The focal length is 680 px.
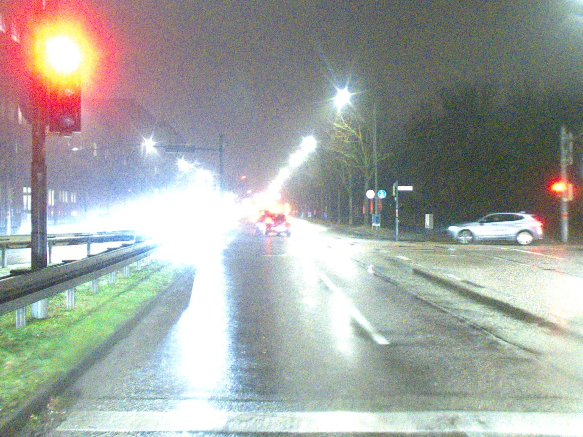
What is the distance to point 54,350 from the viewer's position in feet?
22.1

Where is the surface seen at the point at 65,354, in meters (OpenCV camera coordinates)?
(-2.14, 1.23, 6.47)

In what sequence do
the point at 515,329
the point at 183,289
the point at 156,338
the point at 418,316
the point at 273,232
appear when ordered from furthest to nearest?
the point at 273,232 > the point at 183,289 > the point at 418,316 > the point at 515,329 > the point at 156,338

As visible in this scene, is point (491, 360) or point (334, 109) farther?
point (334, 109)

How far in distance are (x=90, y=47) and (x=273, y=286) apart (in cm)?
691

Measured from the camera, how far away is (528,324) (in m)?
9.80

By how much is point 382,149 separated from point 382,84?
5.05 metres

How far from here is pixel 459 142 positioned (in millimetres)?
70275

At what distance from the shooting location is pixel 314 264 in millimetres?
19797

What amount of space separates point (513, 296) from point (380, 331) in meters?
4.75

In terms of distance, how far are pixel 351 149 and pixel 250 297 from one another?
44319 millimetres

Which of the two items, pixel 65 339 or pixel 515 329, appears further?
pixel 515 329

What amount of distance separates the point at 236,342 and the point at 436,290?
260 inches

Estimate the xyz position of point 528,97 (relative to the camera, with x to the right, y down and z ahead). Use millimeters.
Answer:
(18524, -9056, 53862)

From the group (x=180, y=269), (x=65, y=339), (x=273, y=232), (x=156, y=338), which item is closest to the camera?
(x=65, y=339)

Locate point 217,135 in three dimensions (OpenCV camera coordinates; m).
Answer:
(-4.56, -4.85, 41.92)

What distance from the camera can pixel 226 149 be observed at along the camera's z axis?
137 feet

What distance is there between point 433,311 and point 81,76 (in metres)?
6.26

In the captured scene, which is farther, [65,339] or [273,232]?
[273,232]

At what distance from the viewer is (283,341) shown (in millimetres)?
8379

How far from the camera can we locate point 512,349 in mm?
7978

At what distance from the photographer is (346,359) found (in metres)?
7.47

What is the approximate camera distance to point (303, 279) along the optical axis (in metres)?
16.0
